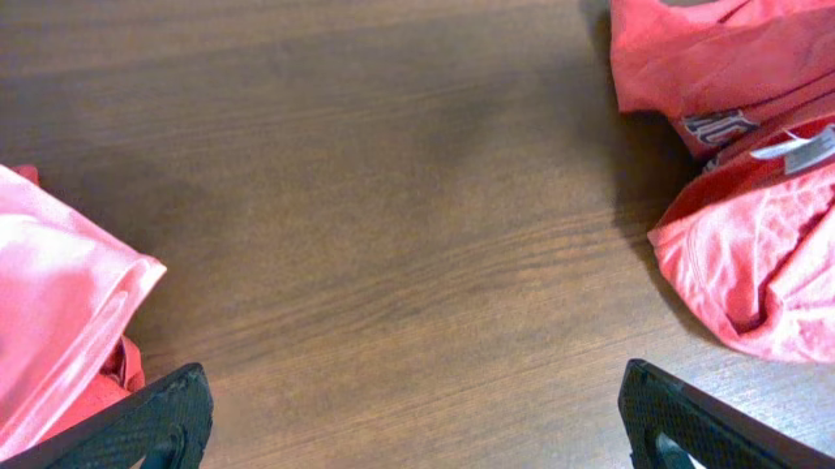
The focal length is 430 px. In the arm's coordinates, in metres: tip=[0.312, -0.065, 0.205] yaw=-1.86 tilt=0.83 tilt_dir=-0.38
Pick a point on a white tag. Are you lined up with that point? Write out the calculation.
White tag: pixel (806, 155)
Going straight down, the gripper lands at: (385, 393)
Error right in the picture ≈ 0.271 m
Error up in the picture ≈ 0.149 m
Picture right, in the arm's axes = (cos(yaw), sin(yaw)) = (cos(-1.86), sin(-1.86)) = (-0.285, -0.958)
Picture up, in the arm's axes = (-sin(yaw), cos(yaw)) = (0.958, -0.285)
Move = error right * picture right + error up * picture up = 0.271 * (-0.285, -0.958) + 0.149 * (0.958, -0.285) = (0.066, -0.302) m
Target = tip + move = (0.312, -0.065) + (0.066, -0.302) = (0.378, -0.367) m
Length of the move = sqrt(0.066^2 + (-0.302)^2) = 0.309 m
Lined up (within 0.02 m)? 0.309 >= 0.02, so no
